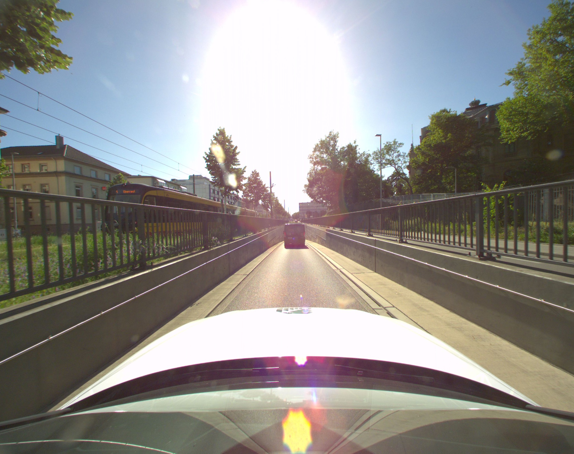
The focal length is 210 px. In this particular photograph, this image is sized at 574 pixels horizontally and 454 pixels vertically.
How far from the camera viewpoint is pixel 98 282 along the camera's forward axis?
264 cm

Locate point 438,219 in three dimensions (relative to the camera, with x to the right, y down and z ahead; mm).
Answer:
(2971, -120, 4336)

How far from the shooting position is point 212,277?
5.61 m

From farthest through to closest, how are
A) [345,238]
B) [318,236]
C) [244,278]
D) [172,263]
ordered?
[318,236], [345,238], [244,278], [172,263]

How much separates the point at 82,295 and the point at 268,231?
16436 millimetres

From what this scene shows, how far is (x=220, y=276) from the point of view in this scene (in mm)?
6123

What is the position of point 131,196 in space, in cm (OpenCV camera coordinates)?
(-948, -171, 1274)

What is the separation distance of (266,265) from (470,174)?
32.8m

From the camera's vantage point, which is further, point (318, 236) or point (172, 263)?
point (318, 236)

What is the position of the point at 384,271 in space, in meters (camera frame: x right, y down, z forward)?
(2.80, 1.34, 6.42)

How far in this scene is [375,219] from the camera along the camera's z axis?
762cm

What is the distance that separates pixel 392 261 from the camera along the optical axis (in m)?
5.93

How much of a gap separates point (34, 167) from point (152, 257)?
51.1 meters

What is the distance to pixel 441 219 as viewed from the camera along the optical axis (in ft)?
13.9

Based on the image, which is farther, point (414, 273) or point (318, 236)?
point (318, 236)

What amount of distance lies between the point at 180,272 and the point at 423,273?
4.90 m

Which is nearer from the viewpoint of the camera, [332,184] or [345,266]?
[345,266]

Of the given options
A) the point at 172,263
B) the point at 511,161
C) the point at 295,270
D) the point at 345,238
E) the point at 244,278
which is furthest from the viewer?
the point at 511,161

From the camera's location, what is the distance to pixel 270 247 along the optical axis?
18.1m

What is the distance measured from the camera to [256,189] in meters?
22.4

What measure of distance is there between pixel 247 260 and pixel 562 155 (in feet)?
182

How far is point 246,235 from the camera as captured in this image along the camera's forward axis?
1088 cm

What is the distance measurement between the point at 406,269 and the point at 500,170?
48.7 meters
